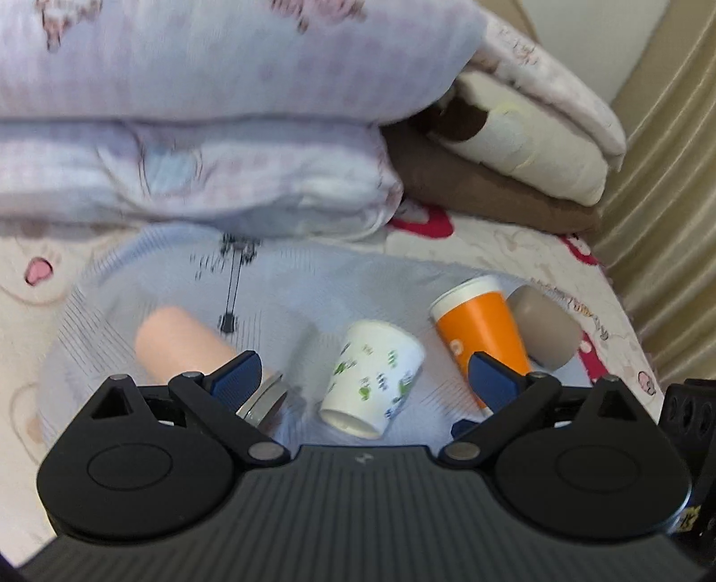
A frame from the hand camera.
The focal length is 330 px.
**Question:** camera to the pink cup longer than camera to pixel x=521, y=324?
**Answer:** Nope

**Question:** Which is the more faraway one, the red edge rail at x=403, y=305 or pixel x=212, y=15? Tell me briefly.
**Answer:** I don't see any red edge rail in this image.

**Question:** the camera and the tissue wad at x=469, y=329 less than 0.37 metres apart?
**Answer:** I don't see any tissue wad in this image.

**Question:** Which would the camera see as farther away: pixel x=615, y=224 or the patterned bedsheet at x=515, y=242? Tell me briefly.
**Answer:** Pixel x=615, y=224, it's more distant.

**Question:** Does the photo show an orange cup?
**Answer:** Yep

